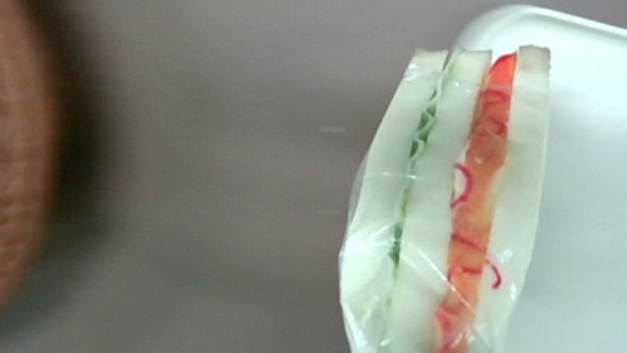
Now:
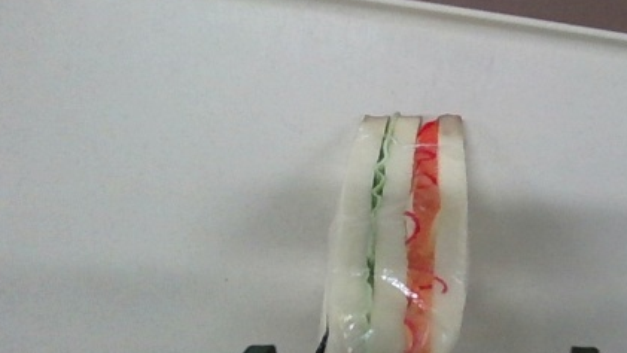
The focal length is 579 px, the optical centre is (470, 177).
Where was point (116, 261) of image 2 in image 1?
[551, 269]
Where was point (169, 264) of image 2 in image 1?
[590, 277]
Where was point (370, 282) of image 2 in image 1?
moved
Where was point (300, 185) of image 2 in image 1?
out of view
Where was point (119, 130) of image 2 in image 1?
[578, 166]
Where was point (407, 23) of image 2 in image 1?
out of view
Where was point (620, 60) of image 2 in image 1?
out of view
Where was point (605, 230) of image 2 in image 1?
out of view
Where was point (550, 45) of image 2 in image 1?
out of view
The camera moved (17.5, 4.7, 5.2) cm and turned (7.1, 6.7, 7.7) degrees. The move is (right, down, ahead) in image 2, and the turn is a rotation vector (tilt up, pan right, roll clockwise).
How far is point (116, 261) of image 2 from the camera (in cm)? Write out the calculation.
Same point in image 1: (551, 269)
Lens distortion: small
Corrected for the turn = (551, 269) rotated by (-7.1, -6.7, -7.7) degrees = (501, 335)
Shift in x = 501 - 116 = 385 px
Pixels from centre = 501 - 470 = 31 px
Depth = (focal length * move right - pixels from centre * move ahead) / shift = (579 * 17.5 - 31 * 5.2) / 385 = (10132.5 - 161.2) / 385 = 9971.3 / 385 = 25.9 cm
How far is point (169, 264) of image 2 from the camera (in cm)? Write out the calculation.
Same point in image 1: (590, 277)
Lens distortion: small
Corrected for the turn = (590, 277) rotated by (-7.1, -6.7, -7.7) degrees = (540, 337)
Shift in x = 540 - 169 = 371 px
Pixels from centre = 540 - 470 = 70 px
Depth = (focal length * move right - pixels from centre * move ahead) / shift = (579 * 17.5 - 70 * 5.2) / 371 = (10132.5 - 364) / 371 = 9768.5 / 371 = 26.3 cm
